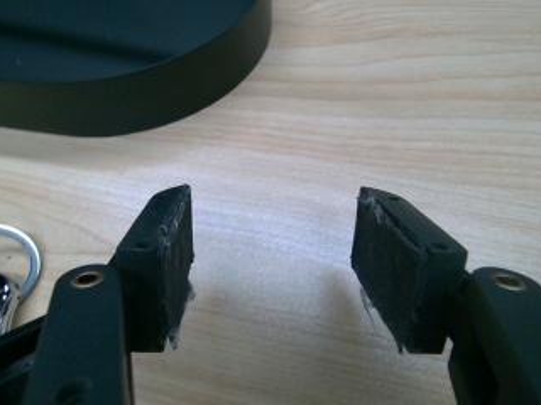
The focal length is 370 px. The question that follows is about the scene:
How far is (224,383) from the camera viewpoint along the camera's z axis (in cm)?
10.2

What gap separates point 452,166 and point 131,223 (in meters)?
0.120

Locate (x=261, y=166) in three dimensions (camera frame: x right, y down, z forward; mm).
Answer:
(-4, -14, 142)

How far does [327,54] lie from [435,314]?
0.451ft

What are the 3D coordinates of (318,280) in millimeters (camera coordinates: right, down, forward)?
(15, 25, 118)

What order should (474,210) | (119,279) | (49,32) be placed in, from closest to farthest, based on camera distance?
(119,279) < (474,210) < (49,32)

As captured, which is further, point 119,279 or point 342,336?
point 342,336

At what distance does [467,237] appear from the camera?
12.7 centimetres

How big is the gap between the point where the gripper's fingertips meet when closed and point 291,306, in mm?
26

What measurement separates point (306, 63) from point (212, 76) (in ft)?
0.163

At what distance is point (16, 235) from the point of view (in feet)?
0.404

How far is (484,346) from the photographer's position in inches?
2.37

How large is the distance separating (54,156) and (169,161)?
0.049 metres

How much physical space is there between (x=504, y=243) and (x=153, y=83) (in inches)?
5.27

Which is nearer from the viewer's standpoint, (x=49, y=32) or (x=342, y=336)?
(x=342, y=336)

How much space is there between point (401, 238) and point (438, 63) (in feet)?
0.418

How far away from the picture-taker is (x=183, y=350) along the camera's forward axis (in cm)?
10.7

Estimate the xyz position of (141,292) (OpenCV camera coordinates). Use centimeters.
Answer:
(-2.5, 1.7, 6.9)

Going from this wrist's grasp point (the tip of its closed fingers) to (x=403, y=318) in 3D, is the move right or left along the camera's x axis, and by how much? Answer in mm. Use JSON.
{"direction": "right", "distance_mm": 26}

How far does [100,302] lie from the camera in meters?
0.058

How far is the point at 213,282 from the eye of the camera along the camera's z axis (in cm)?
11.8

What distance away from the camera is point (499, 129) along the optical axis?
152 mm

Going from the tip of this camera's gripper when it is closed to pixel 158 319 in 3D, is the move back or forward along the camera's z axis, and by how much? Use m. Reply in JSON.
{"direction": "back", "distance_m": 0.042}

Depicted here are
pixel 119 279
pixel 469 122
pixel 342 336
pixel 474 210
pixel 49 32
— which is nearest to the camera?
pixel 119 279

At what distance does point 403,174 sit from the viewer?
140 mm

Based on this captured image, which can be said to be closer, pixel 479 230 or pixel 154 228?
pixel 154 228

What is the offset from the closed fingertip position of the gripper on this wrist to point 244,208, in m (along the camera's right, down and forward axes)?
(-0.010, -0.004, 0.019)
